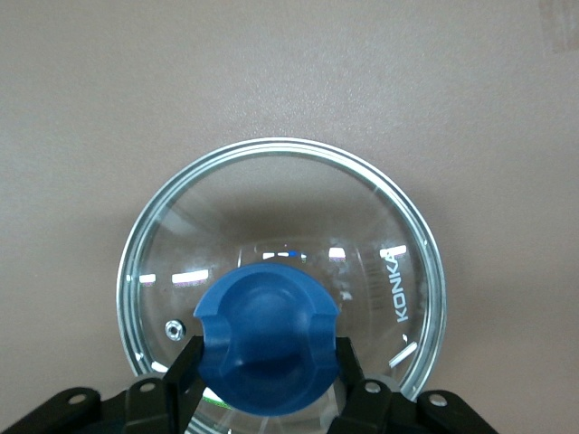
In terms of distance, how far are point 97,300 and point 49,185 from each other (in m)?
0.067

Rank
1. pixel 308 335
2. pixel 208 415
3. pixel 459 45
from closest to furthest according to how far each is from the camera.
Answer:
pixel 308 335 < pixel 459 45 < pixel 208 415

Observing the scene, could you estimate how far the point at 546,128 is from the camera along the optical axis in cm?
17.9

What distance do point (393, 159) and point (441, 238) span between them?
0.163 feet

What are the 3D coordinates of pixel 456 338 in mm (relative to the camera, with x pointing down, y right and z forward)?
(66, 92, 196)

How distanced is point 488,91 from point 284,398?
17.4 cm

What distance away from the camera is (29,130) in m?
0.180

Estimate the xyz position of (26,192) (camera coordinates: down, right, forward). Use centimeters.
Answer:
(-1.5, -14.2, 18.5)

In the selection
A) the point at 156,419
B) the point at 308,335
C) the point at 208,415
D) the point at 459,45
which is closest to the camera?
the point at 156,419

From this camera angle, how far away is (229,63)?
175mm

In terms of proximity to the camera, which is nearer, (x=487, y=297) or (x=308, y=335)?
(x=308, y=335)

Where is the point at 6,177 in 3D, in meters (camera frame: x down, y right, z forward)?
(-0.023, -0.151, 0.184)

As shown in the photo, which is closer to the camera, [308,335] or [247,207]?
[308,335]

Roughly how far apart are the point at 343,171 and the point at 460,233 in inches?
2.85

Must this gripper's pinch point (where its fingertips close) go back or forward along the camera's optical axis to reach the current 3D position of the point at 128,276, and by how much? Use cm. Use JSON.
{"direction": "forward", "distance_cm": 2.0}

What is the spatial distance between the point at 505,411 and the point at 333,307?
144mm

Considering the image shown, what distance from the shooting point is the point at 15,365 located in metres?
0.200

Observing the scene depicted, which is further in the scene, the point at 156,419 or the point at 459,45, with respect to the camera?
the point at 459,45

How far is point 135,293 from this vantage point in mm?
184

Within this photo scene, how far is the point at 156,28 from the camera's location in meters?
0.173

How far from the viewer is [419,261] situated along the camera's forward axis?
178 millimetres

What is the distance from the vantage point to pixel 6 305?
0.195 metres

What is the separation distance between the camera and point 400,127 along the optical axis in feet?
0.587

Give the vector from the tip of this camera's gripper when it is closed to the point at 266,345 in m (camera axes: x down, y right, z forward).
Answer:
(-0.012, 0.000, -0.023)

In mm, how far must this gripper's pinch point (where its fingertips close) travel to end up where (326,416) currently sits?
60

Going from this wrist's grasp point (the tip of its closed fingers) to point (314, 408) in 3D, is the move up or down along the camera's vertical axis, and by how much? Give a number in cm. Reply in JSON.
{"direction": "down", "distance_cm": 4.0}

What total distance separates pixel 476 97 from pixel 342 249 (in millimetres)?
103
